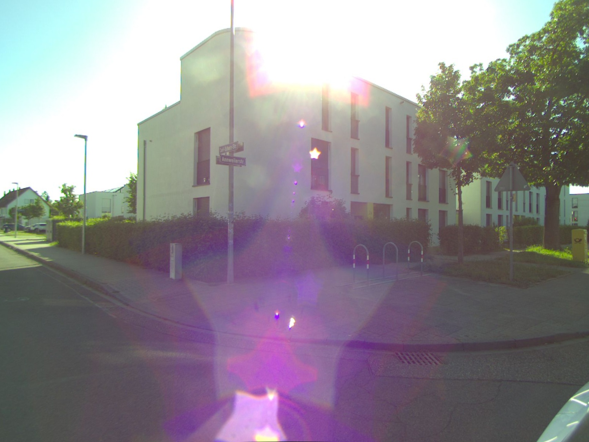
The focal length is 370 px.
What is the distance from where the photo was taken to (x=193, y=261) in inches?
369

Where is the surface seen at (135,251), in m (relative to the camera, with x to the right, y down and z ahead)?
(-5.69, 1.04, 12.96)

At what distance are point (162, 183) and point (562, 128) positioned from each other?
2001 centimetres

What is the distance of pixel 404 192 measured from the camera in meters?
22.6

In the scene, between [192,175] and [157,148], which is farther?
[157,148]

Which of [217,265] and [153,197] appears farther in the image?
[153,197]

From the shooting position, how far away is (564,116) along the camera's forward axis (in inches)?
662

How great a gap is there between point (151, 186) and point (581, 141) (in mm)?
22873

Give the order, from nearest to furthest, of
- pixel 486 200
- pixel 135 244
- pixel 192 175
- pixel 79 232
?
1. pixel 135 244
2. pixel 192 175
3. pixel 79 232
4. pixel 486 200

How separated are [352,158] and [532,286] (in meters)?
11.5

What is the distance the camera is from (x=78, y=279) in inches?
394

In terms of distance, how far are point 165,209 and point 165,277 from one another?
9.70 metres

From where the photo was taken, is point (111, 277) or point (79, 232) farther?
point (79, 232)

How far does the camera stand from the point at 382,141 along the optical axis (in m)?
21.0

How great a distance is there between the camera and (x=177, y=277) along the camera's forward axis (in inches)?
371

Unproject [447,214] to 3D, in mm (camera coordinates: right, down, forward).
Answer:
(11175, -441, 27024)

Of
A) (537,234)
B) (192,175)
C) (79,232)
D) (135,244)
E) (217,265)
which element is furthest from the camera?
(537,234)

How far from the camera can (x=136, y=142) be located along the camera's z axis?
21211 millimetres

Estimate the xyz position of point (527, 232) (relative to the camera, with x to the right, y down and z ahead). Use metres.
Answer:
(15.03, 0.69, 23.82)

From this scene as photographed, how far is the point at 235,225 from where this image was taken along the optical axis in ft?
31.5

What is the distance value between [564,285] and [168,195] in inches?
633

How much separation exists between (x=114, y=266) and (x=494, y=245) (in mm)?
19273

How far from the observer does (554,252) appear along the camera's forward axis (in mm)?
16466
